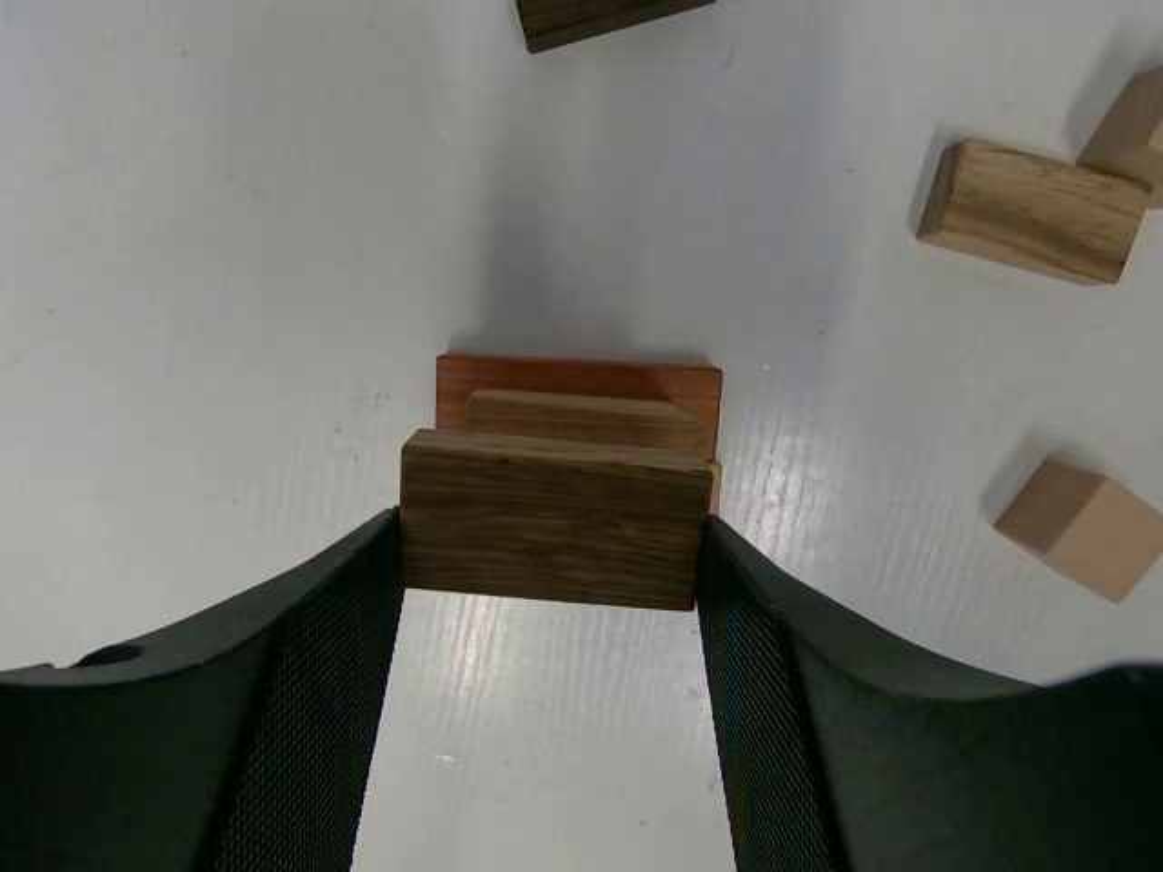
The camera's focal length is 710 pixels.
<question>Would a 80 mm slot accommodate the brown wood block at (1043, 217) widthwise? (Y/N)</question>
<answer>Y</answer>
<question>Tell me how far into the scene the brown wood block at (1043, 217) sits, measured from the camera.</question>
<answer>Close to 21.1 cm.</answer>
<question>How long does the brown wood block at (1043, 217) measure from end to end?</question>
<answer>It comes to about 6.1 cm.</answer>
